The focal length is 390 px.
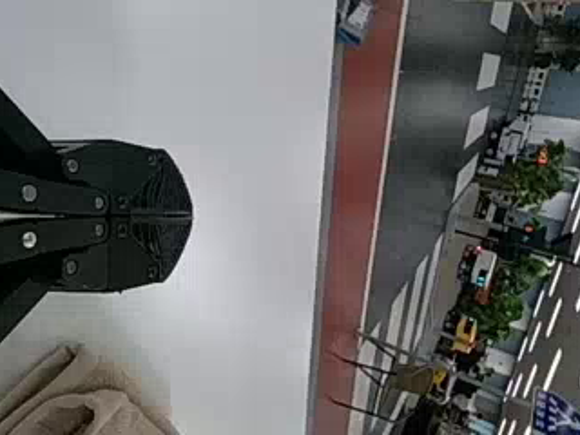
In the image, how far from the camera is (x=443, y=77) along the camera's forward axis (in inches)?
160.72

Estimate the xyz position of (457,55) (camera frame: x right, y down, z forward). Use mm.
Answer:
(1945, -1885, 4376)

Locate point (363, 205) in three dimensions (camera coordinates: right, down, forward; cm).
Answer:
(60.6, -9.7, 318.9)

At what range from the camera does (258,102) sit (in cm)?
39.9

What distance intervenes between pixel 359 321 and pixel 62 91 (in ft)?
12.369

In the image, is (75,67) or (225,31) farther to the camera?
(225,31)

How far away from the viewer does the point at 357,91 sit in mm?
2630

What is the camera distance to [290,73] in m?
0.429

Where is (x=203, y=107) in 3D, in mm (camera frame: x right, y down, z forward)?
(-73, -94, 341)

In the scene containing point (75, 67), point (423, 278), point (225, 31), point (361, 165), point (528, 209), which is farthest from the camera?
point (528, 209)

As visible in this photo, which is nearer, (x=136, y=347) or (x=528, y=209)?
(x=136, y=347)

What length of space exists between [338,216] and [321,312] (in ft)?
2.548

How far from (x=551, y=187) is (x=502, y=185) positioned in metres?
1.148

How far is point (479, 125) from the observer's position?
6612 millimetres

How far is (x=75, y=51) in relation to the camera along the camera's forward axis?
24.6 cm

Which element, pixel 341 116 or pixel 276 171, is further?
pixel 341 116

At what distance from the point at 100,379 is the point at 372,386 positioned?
497.6cm

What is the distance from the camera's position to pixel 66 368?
286mm

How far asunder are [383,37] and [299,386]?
264.5cm

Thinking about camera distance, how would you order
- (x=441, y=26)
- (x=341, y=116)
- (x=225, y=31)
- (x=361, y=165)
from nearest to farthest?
(x=225, y=31)
(x=341, y=116)
(x=361, y=165)
(x=441, y=26)

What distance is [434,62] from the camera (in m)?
3.682

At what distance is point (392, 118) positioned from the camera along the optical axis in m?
3.182

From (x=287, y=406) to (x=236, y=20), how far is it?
58.7 centimetres
